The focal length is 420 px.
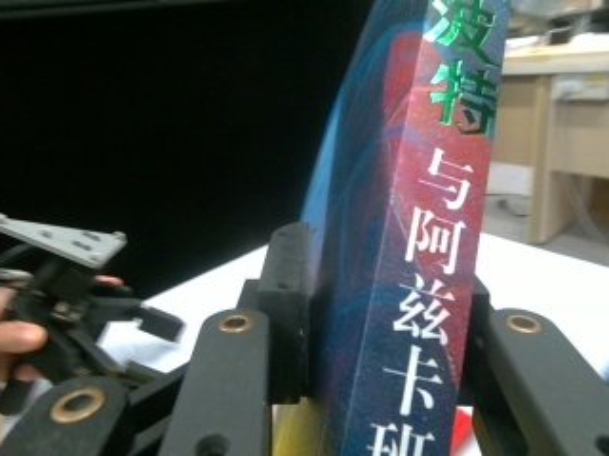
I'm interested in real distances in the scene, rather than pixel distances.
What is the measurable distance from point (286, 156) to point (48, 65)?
2.314ft

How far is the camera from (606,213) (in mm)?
1637

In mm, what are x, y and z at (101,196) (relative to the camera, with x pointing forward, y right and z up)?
(1110, -538, 83)

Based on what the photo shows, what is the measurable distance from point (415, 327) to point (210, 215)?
4.199ft

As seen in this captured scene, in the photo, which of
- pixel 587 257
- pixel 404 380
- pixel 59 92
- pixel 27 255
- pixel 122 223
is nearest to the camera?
pixel 404 380

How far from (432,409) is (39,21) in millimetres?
1196

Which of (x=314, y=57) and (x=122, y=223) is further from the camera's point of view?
(x=314, y=57)

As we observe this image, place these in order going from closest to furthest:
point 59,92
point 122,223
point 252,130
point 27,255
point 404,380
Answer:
point 404,380, point 27,255, point 59,92, point 122,223, point 252,130

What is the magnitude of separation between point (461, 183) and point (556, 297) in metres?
0.370

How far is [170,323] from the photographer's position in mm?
381

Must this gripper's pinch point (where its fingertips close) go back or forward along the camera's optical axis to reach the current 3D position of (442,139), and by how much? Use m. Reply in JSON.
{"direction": "back", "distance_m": 0.044}

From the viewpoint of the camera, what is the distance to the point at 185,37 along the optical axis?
1.143 m

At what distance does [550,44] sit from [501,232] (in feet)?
2.455

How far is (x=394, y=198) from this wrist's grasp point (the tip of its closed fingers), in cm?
4.9

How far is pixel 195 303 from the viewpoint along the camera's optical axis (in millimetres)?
458

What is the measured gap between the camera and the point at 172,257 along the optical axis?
1.262 meters

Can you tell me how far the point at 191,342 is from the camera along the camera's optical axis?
394 millimetres

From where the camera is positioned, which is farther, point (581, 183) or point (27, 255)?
point (581, 183)

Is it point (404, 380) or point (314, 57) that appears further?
point (314, 57)

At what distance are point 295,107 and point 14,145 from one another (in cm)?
79.8

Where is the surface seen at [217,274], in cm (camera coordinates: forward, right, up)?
(50.9, -10.6, -5.7)

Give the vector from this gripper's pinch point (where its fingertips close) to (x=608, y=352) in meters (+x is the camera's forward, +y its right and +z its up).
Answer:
(0.190, 0.216, -0.087)

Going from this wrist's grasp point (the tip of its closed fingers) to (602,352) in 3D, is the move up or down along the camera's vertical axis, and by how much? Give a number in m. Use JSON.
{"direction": "down", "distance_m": 0.087}

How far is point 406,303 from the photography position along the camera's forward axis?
62 millimetres

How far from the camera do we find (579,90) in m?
1.298

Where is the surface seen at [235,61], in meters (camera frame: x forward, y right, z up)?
(1.238, -0.207, 0.497)

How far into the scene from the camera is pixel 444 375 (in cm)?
6.0
